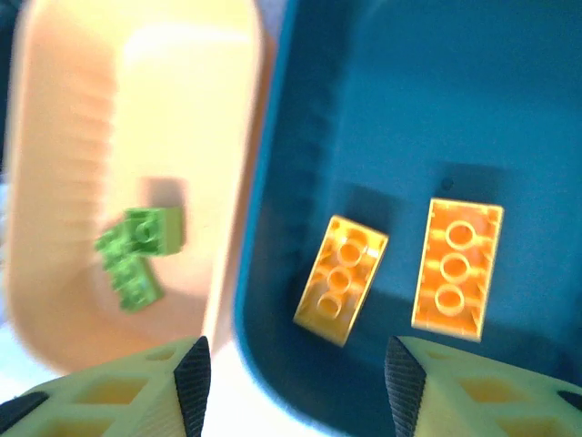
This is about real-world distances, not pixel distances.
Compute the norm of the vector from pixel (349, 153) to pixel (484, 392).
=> ~16 centimetres
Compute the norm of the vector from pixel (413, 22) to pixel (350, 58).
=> ~4 centimetres
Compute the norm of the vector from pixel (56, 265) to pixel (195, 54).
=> ~18 centimetres
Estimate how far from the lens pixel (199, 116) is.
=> ~24 centimetres
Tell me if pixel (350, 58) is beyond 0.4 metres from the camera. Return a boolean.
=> False
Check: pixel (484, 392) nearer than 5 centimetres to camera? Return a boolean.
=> False
